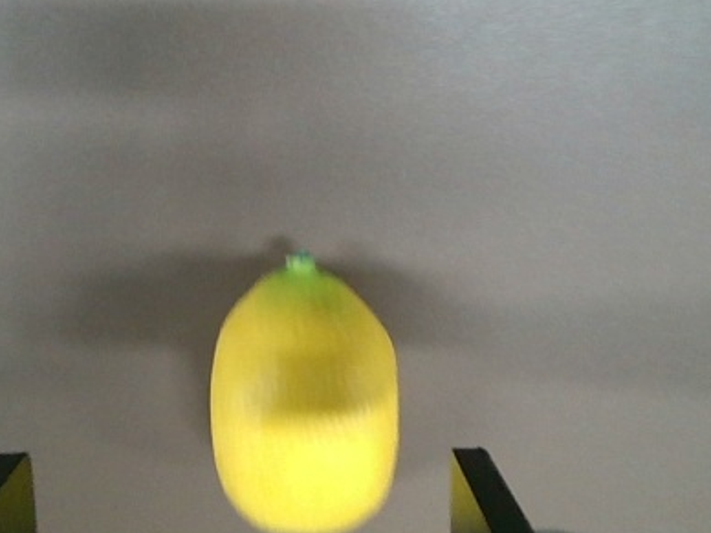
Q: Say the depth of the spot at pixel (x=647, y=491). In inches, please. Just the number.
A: 10.9
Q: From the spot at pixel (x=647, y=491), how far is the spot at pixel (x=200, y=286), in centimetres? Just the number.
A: 17.9
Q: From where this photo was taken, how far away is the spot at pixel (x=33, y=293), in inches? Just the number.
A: 9.7
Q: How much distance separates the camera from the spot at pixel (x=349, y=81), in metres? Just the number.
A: 0.221
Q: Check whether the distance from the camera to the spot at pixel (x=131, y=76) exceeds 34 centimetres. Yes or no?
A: No.
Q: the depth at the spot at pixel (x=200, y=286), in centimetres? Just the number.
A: 24.7
